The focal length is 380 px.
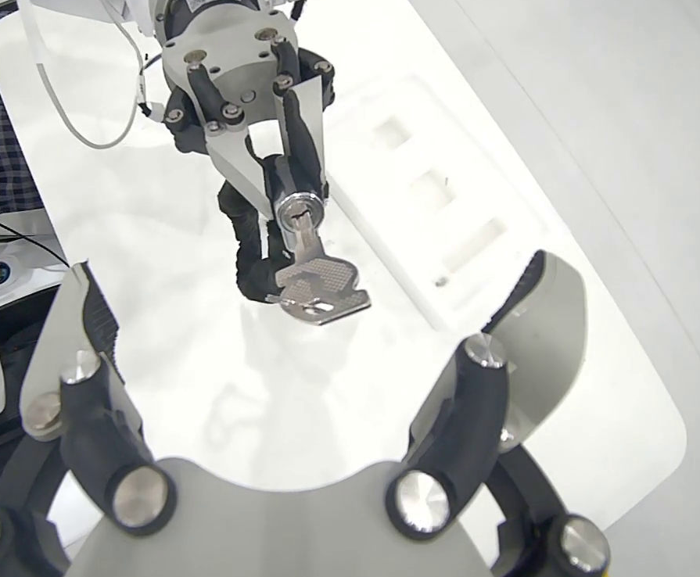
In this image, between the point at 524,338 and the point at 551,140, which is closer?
the point at 524,338

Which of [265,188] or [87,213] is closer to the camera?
[265,188]

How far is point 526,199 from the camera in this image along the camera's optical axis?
51.2cm

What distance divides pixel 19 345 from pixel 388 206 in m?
0.758

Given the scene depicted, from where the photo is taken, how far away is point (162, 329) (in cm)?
43.6

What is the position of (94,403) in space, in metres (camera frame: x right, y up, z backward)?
(-0.052, -0.024, -0.071)

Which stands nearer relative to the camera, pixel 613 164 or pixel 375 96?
pixel 375 96

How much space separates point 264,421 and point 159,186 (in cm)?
32.4

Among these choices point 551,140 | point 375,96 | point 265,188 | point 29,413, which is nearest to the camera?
point 29,413

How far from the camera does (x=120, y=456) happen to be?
65mm

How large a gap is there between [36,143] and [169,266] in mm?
252

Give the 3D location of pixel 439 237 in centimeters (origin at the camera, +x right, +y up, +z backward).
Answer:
(10.9, 6.6, -48.4)

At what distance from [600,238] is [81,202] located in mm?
1402

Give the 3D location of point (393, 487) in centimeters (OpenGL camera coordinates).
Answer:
(0.6, -3.2, -6.5)

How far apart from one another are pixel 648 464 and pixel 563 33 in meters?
1.442

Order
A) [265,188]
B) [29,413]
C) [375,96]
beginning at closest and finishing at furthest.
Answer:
[29,413] < [265,188] < [375,96]

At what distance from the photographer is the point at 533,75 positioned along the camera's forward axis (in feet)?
4.161

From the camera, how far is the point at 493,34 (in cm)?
125.8

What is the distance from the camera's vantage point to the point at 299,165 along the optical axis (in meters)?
0.159

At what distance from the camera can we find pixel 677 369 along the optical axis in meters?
1.245

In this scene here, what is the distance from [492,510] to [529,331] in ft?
1.634

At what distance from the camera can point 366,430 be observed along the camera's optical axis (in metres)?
0.474

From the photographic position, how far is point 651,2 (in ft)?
4.594
